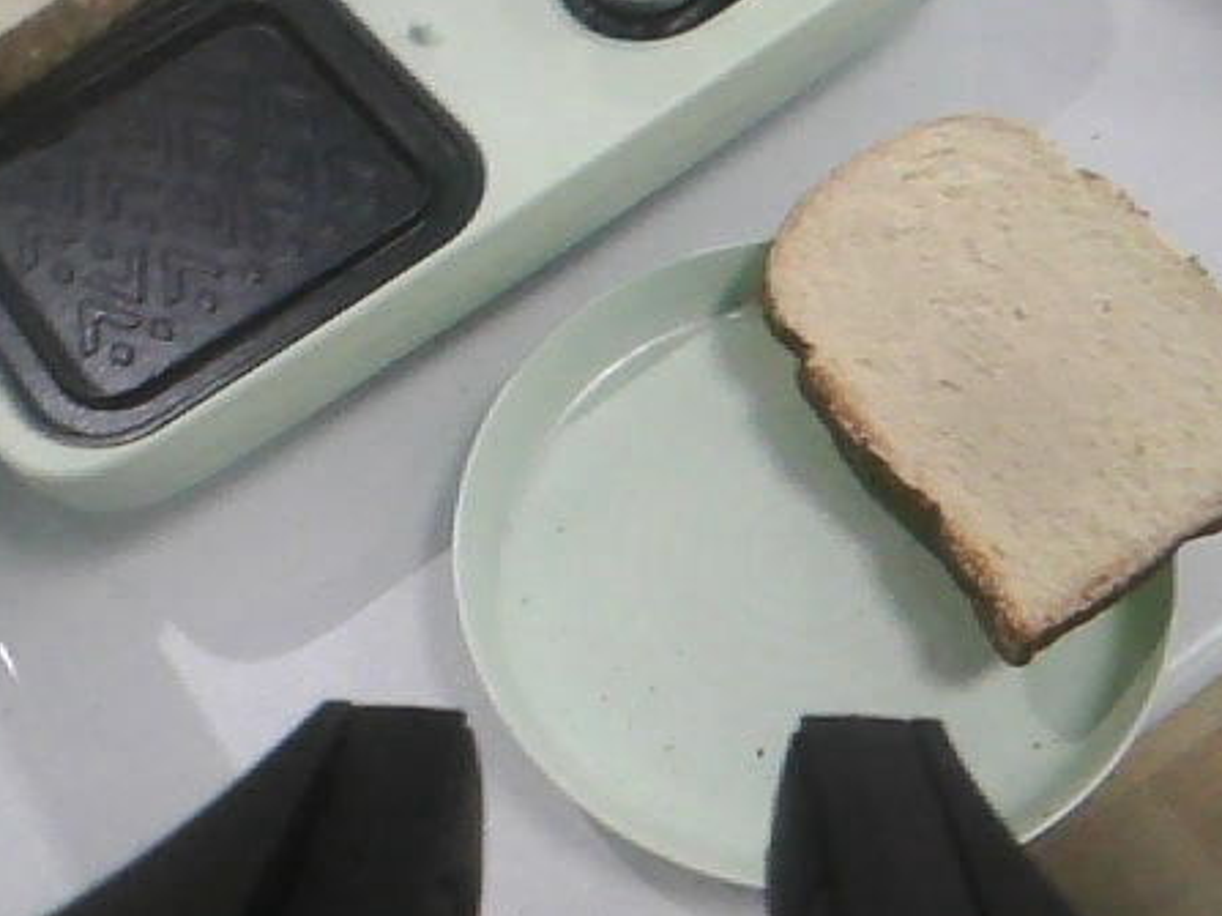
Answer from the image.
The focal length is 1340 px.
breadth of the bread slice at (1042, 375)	10.1 centimeters
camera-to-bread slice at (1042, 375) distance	34.3 centimeters
